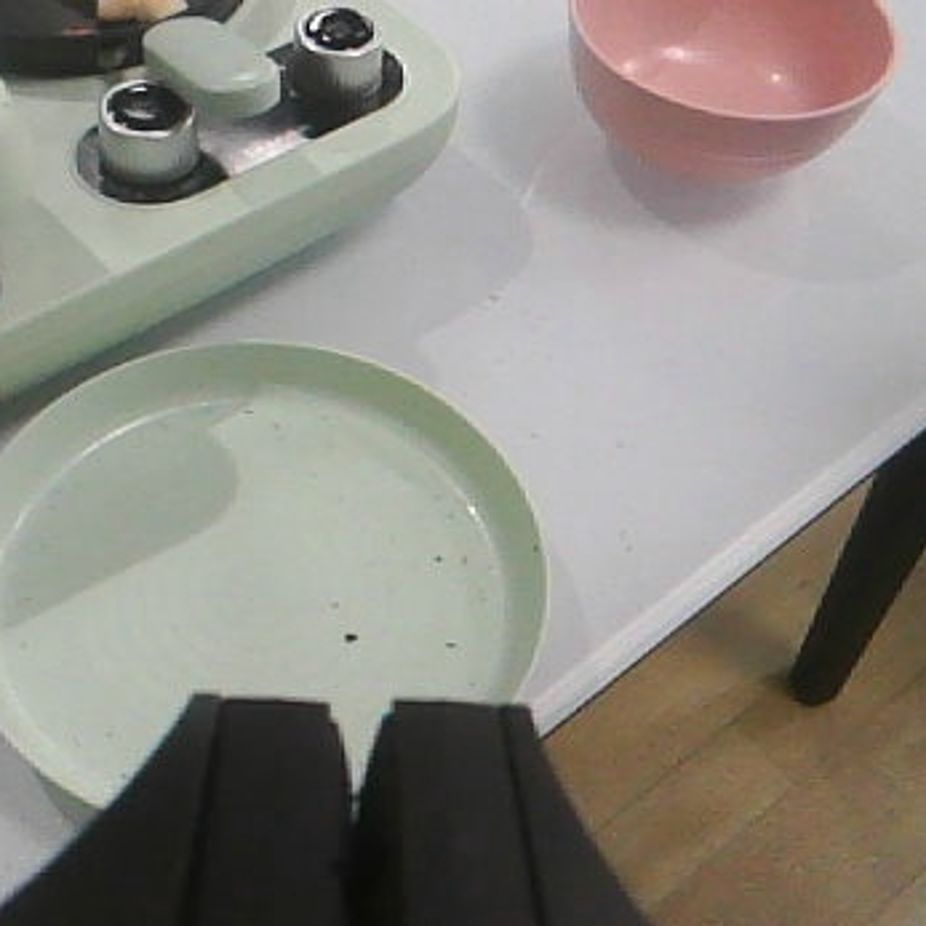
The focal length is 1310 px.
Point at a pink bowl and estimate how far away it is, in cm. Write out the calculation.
Position in the image: (729, 49)
Opposite edges: (575, 53), (892, 53)
Size in pixels = 892 - 575 = 317 px
Actual size ~ 13.2 cm
Distance from the camera = focal length * actual size / size in pixels = 1310 * 13.2 / 317 = 54.5 cm
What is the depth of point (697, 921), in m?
1.172
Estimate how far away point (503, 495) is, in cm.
43.7
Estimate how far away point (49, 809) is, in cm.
37.8
